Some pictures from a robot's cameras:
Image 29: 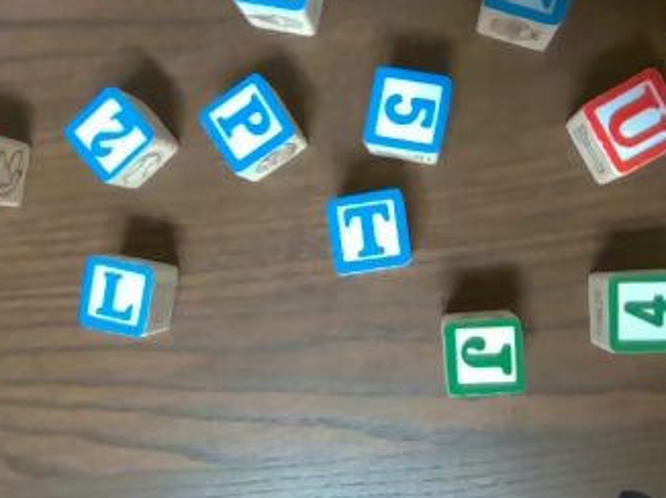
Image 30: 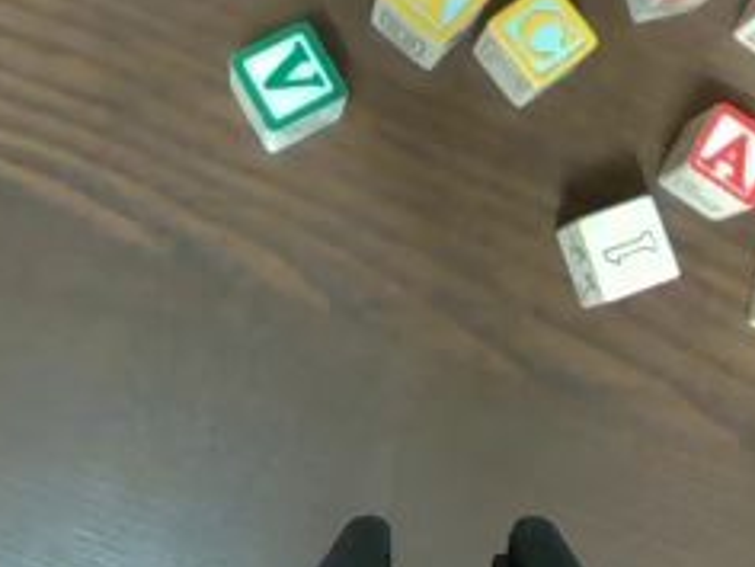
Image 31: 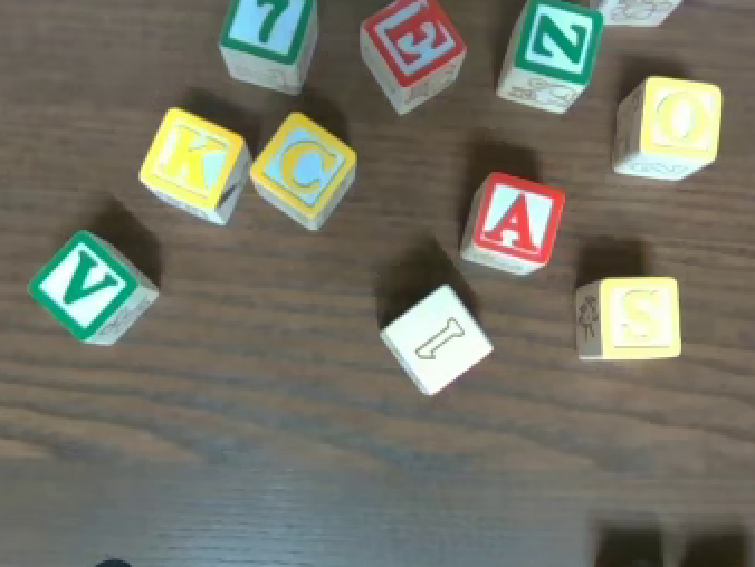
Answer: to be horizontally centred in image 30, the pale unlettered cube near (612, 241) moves left.
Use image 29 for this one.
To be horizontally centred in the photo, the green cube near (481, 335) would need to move left.
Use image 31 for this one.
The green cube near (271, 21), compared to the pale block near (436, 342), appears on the left side in the image.
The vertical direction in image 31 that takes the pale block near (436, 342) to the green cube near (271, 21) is up.
